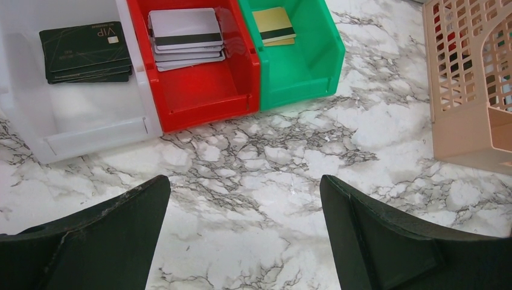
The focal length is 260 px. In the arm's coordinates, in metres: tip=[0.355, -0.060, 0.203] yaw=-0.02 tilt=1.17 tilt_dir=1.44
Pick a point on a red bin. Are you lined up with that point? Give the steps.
Red bin: at (207, 93)
Where the gripper would land if it went straight down: (210, 204)
Offset right in the picture ≈ -0.012 m
Offset up in the picture ≈ 0.146 m
Picture right, in the arm's axes = (cos(yaw), sin(yaw)) = (cos(-0.02), sin(-0.02)) = (1.000, -0.020)
Picture up, in the arm's axes = (-sin(yaw), cos(yaw)) = (0.020, 1.000)
Move = offset right × picture right + offset up × picture up = -0.012 × (1.000, -0.020) + 0.146 × (0.020, 1.000) = (-0.009, 0.146) m
Goal = tip + move = (0.355, -0.060) + (-0.009, 0.146) = (0.346, 0.086) m
Length of the move = √((-0.009)² + 0.146²) = 0.146 m
Lined up (within 0.02 m)? 0.146 ≥ 0.02, so no
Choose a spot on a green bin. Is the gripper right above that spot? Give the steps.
Green bin: at (301, 66)
Where the gripper would land if it went straight down: (210, 204)
Offset right in the picture ≈ 0.128 m
Offset up in the picture ≈ 0.211 m
Picture right, in the arm's axes = (cos(yaw), sin(yaw)) = (cos(-0.02), sin(-0.02)) = (1.000, -0.020)
Picture up, in the arm's axes = (-sin(yaw), cos(yaw)) = (0.020, 1.000)
Move = offset right × picture right + offset up × picture up = 0.128 × (1.000, -0.020) + 0.211 × (0.020, 1.000) = (0.132, 0.208) m
Goal = tip + move = (0.355, -0.060) + (0.132, 0.208) = (0.487, 0.148) m
Length of the move = √(0.132² + 0.208²) = 0.246 m
Lined up (within 0.02 m)? 0.246 ≥ 0.02, so no
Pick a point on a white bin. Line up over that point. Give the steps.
White bin: at (73, 119)
Where the gripper would land if it went straight down: (210, 204)
Offset right in the picture ≈ -0.163 m
Offset up in the picture ≈ 0.094 m
Picture right, in the arm's axes = (cos(yaw), sin(yaw)) = (cos(-0.02), sin(-0.02)) = (1.000, -0.020)
Picture up, in the arm's axes = (-sin(yaw), cos(yaw)) = (0.020, 1.000)
Move = offset right × picture right + offset up × picture up = -0.163 × (1.000, -0.020) + 0.094 × (0.020, 1.000) = (-0.161, 0.097) m
Goal = tip + move = (0.355, -0.060) + (-0.161, 0.097) = (0.194, 0.037) m
Length of the move = √((-0.161)² + 0.097²) = 0.188 m
Already lined up (within 0.02 m)? 0.188 ≥ 0.02, so no
